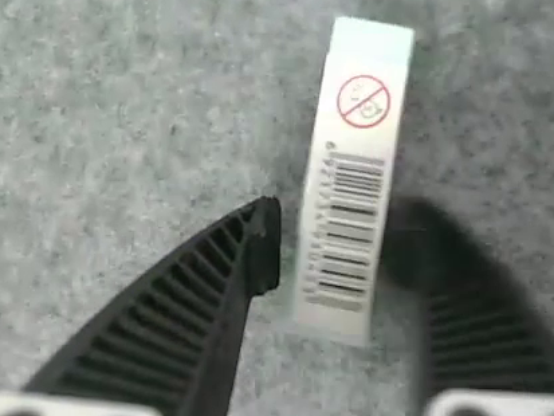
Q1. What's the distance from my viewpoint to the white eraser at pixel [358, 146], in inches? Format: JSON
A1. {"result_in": 4.3}

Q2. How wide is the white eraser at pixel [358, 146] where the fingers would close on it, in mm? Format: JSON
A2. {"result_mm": 16}

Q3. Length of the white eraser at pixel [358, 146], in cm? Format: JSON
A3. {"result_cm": 5.8}

